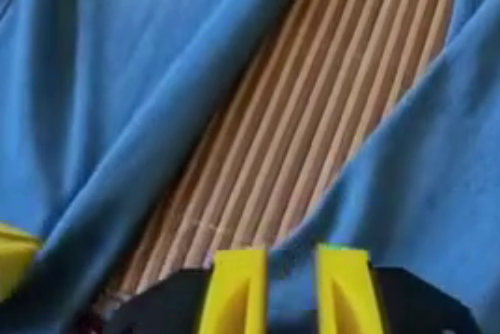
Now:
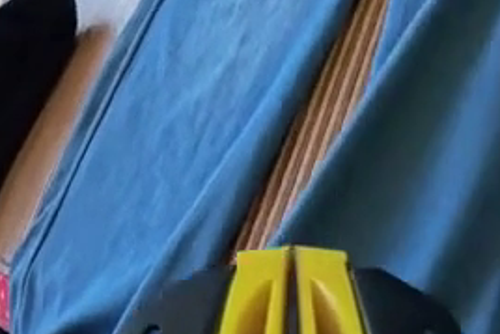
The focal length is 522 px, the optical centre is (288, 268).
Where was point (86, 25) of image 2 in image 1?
out of view
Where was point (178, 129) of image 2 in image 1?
[98, 25]
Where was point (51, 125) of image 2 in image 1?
out of view
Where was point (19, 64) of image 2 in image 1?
out of view
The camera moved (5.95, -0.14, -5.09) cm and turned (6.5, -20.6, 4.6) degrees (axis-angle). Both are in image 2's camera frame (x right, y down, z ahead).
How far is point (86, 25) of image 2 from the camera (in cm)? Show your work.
In image 1: out of view, so can't triangulate
Depth by eye ~ 51.3 cm
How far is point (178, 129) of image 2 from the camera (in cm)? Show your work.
In image 1: (98, 25)
Lens distortion: too large to triangulate
Depth by eye ~ 32.9 cm
